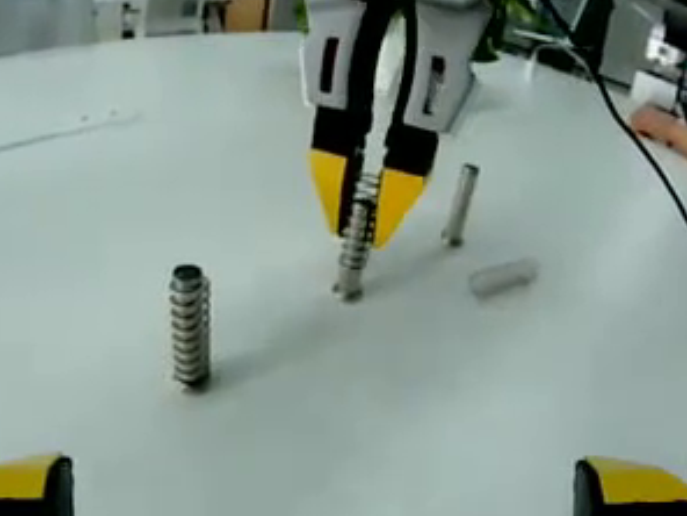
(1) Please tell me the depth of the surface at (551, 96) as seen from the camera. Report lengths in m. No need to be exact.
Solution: 1.07 m from the camera.
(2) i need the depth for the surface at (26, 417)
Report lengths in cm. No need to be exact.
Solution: Maybe 17 cm.
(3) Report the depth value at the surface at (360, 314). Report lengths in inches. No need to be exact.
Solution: About 10 in from the camera.
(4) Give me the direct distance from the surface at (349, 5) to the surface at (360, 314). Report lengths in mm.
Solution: approx 157 mm
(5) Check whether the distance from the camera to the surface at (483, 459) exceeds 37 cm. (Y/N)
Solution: N
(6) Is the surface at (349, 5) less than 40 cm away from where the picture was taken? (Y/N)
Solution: Y
